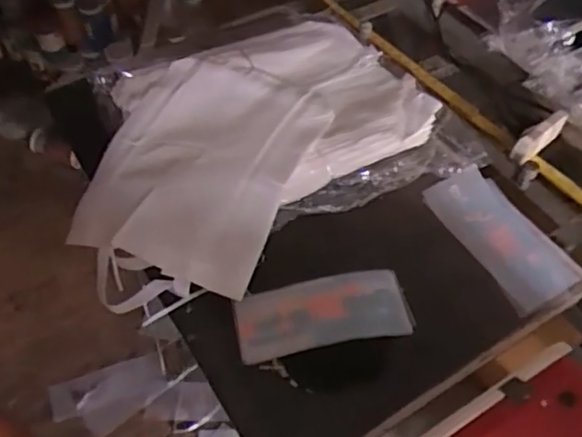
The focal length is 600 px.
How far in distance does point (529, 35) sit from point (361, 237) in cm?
64.4

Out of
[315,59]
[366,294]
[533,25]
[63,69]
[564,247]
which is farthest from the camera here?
[63,69]

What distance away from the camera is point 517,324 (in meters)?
0.85

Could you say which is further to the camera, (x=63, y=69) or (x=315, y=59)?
(x=63, y=69)

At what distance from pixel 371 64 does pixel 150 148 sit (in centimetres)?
44.0

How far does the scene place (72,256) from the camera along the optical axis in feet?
5.54

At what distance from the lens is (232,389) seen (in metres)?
0.79

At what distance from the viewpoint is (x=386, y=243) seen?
93.8 centimetres

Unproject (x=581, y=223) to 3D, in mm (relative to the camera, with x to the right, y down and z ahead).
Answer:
(485, 8, 1007)

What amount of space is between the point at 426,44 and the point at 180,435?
1115mm

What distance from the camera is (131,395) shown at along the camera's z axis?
1.61m

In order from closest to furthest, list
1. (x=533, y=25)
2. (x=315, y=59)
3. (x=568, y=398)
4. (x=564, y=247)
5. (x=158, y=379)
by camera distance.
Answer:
1. (x=568, y=398)
2. (x=564, y=247)
3. (x=315, y=59)
4. (x=533, y=25)
5. (x=158, y=379)

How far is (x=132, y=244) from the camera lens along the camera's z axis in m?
0.84

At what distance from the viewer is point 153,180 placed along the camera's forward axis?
2.983 ft

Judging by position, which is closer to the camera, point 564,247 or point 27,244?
point 564,247

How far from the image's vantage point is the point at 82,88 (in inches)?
41.01

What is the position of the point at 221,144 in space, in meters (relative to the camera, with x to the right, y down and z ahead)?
(-0.107, -0.114, 0.926)

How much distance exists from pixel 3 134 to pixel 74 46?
37.2 centimetres

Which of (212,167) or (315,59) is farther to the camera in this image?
(315,59)

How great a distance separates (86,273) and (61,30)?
865 millimetres

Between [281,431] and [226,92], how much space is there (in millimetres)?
578

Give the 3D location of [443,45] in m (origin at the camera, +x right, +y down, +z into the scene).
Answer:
(0.316, -0.358, 1.251)

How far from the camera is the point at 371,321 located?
84.6 cm
